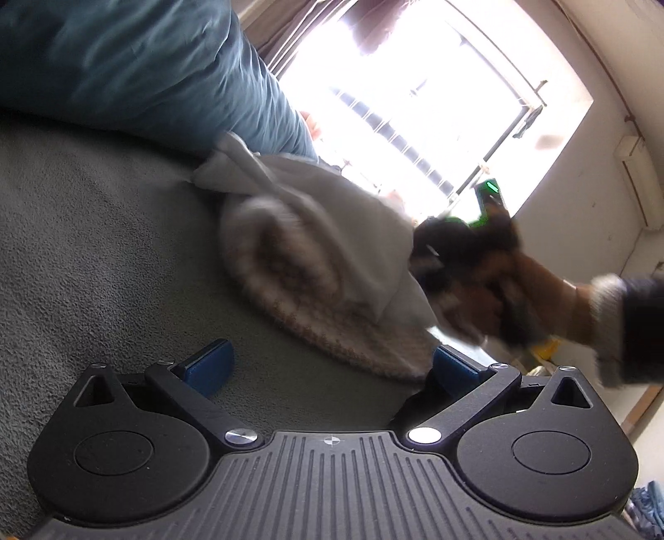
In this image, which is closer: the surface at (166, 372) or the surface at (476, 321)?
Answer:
the surface at (166, 372)
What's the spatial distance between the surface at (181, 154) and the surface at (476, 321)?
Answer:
37 cm
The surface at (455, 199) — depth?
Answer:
223 cm
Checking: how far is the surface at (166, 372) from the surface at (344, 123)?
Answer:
222 cm
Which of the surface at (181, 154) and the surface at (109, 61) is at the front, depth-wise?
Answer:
the surface at (109, 61)
